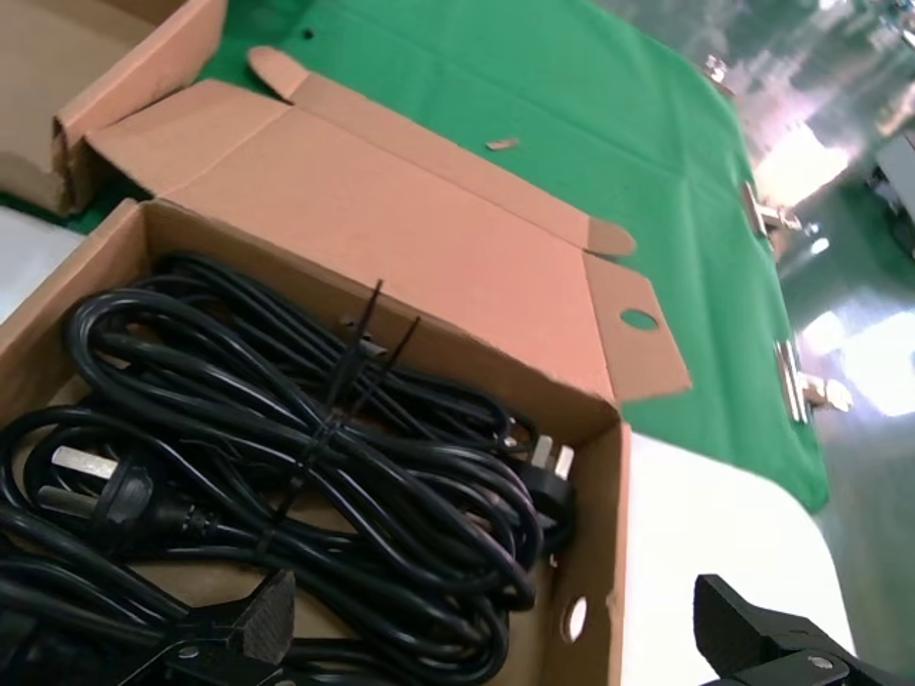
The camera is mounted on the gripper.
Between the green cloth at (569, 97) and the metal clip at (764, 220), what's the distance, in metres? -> approx. 0.244 m
